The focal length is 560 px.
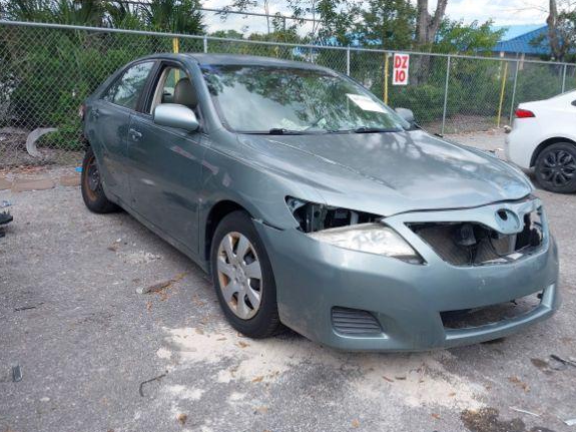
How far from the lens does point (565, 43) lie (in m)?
19.9

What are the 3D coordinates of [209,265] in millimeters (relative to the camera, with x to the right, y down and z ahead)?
(-505, 318, 3604)

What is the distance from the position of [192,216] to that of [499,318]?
78.5 inches

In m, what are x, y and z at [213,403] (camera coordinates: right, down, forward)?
(-0.37, 0.93, 2.74)

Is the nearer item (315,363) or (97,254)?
(315,363)

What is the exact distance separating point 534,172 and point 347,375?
6.73 m

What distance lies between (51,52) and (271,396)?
7.28 meters

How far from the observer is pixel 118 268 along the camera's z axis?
449 centimetres

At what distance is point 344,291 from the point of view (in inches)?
104

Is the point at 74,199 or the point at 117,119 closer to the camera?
the point at 117,119

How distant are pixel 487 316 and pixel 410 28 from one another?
12.0 m

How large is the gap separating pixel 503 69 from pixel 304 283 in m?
13.1

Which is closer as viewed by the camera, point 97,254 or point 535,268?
point 535,268

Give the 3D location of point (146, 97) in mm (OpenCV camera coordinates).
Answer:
(-1144, -958, 4539)

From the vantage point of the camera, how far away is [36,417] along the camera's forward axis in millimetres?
2621

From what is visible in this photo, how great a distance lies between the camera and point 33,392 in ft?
9.23

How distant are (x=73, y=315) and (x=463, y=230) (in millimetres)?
2513

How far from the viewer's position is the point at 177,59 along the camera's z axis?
4.30 m

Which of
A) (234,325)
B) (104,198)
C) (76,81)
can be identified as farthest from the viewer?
(76,81)

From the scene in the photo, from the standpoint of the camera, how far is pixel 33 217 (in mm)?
5755

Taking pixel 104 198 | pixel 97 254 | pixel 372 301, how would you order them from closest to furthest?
pixel 372 301, pixel 97 254, pixel 104 198

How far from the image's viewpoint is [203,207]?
138 inches

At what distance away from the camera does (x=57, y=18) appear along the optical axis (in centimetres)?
886
